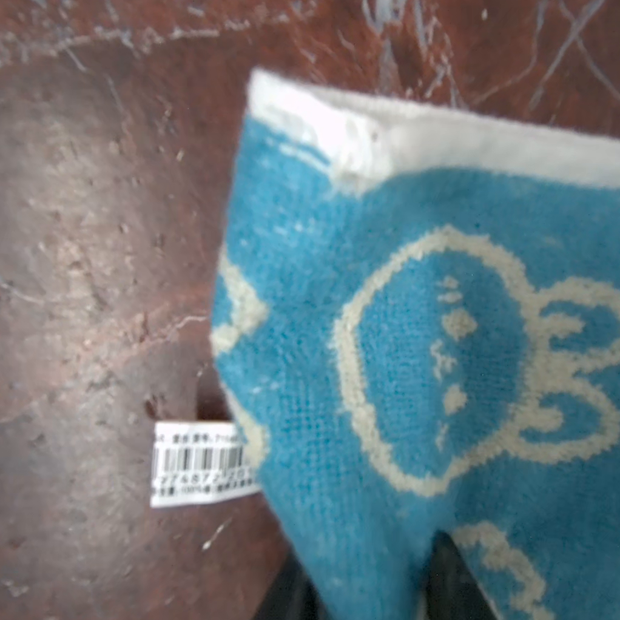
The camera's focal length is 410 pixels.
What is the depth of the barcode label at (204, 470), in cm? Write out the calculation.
Real size ≈ 1.8 cm
Edges: (203, 421), (205, 504)
Size in pixels = √((205 − 203)² + (504 − 421)²) = 83 px
Distance from the camera = focal length × real size ÷ size in pixels = 410 × 1.8 ÷ 83 = 8.9 cm
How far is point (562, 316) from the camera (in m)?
0.09
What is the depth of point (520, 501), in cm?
9.1
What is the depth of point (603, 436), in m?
0.09
